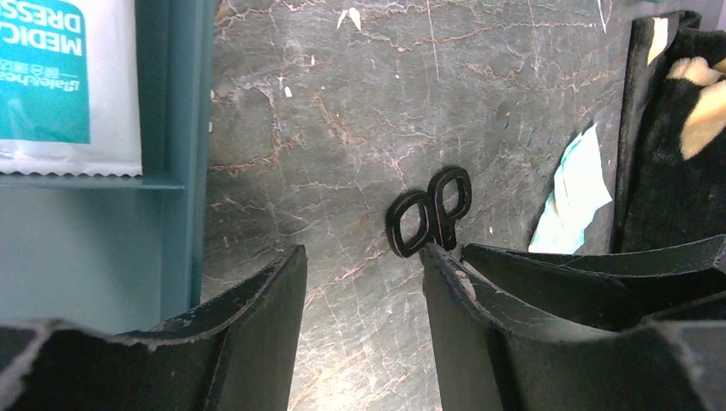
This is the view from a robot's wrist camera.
Question: Using depth, how far is point <96, 137> from point <279, 60> in cm? Leave out the unit.
Answer: 6.4

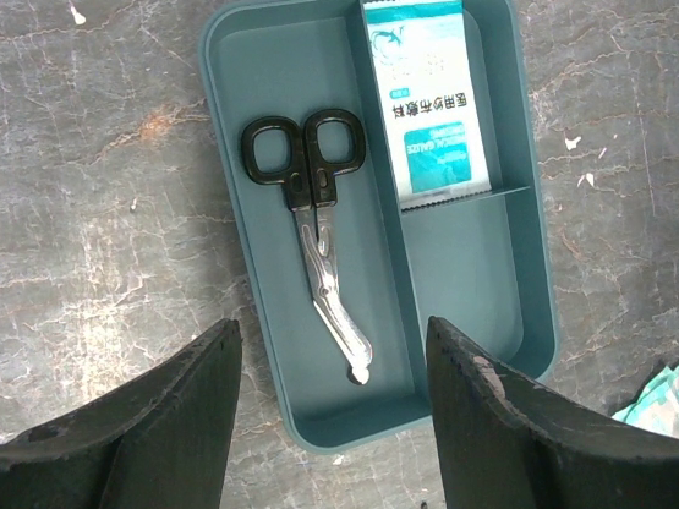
Question: Using depth, how far is point <91, 289> from point <564, 319> in cm? Leave out the unit.
Answer: 26.7

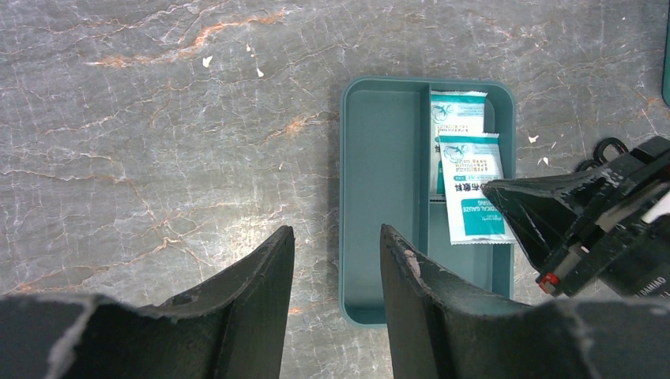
Question: Using depth, how far is point <314, 253> from point <198, 102> in cm? Leave out the unit.
Answer: 17.1

